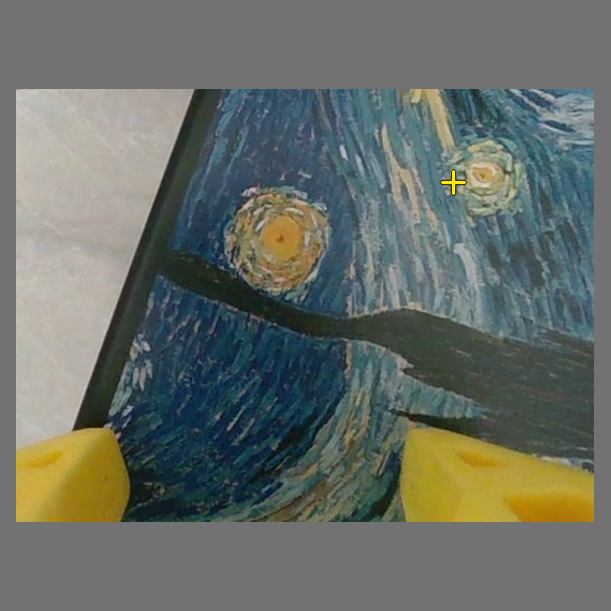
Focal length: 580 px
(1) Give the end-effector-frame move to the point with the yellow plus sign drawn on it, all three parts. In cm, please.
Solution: 3.4 cm to the right, 3.8 cm up, 2.5 cm forward
